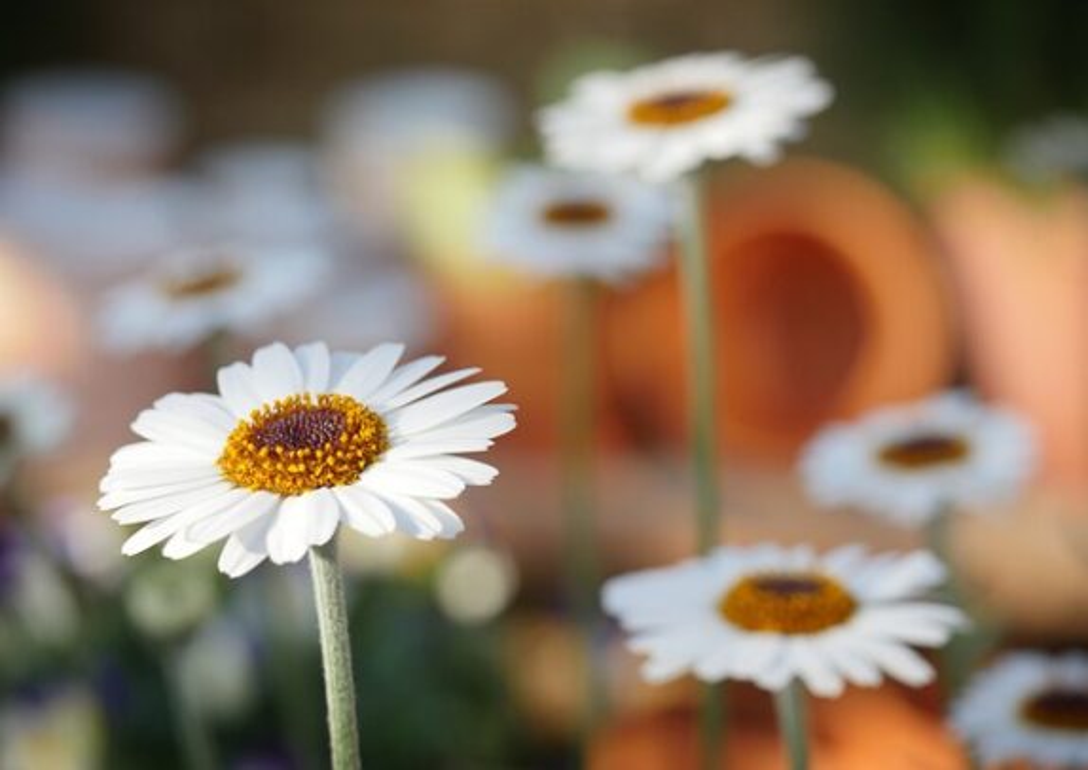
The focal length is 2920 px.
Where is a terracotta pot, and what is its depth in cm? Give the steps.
Location: (793, 311)
Opposite edges: (618, 391), (929, 247)
Span in the image = √((929 - 618)² + (391 - 247)²) = 343 px
Physical span ≈ 11.1 cm
Depth = focal length × physical span / span in the image = 2920 × 11.1 / 343 = 94.5 cm
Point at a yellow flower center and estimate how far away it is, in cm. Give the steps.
Location: (304, 444)
Opposite edges: (218, 461), (385, 429)
Span in the image = √((385 - 218)² + (461 - 429)²) = 170 px
Physical span ≈ 2.2 cm
Depth = focal length × physical span / span in the image = 2920 × 2.2 / 170 = 37.8 cm
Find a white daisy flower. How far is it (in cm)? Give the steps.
Location: (304, 454)
Opposite edges: (103, 492), (512, 416)
Span in the image = √((512 - 103)² + (492 - 416)²) = 416 px
Physical span ≈ 5.3 cm
Depth = focal length × physical span / span in the image = 2920 × 5.3 / 416 = 37.2 cm
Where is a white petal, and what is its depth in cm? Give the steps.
Location: (444, 406)
Opposite edges: (389, 425), (505, 384)
Span in the image = √((505 - 389)² + (425 - 384)²) = 123 px
Physical span ≈ 1.6 cm
Depth = focal length × physical span / span in the image = 2920 × 1.6 / 123 = 38.0 cm
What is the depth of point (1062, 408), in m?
0.926
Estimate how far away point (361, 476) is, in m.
0.372
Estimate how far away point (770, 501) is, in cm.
89.8
